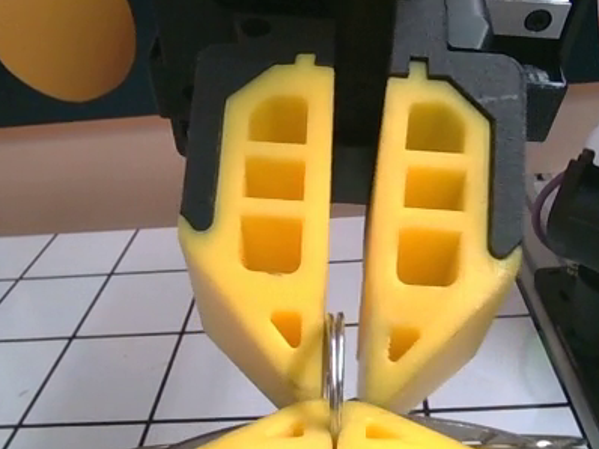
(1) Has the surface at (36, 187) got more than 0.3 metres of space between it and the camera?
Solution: Yes
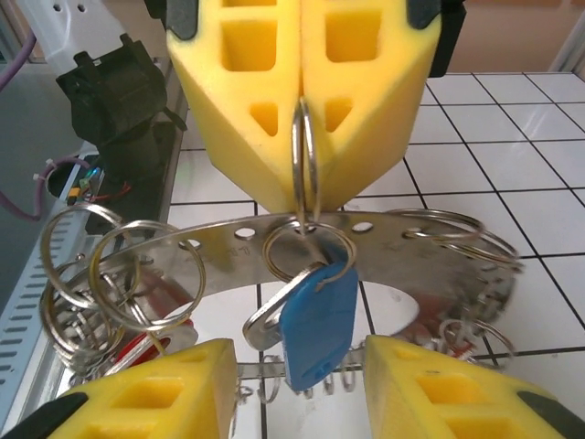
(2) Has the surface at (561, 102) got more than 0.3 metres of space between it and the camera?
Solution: Yes
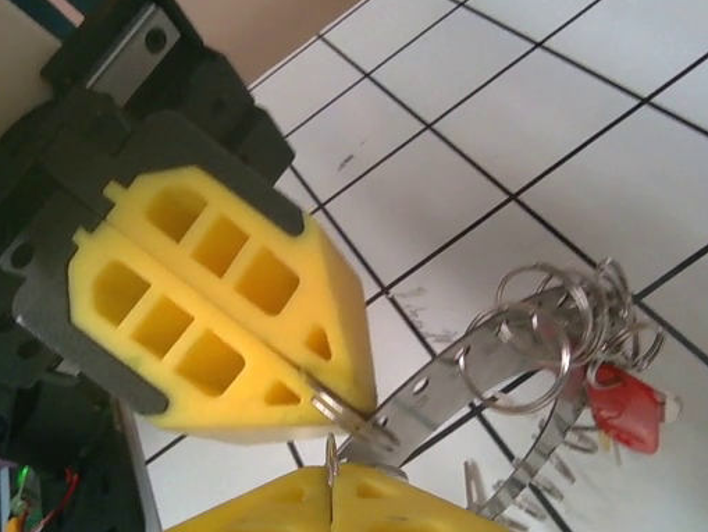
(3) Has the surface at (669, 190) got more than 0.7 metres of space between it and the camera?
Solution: No
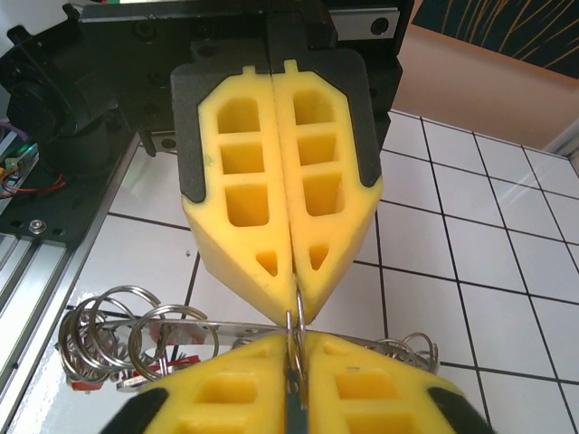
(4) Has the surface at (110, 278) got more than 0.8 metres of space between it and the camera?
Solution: No
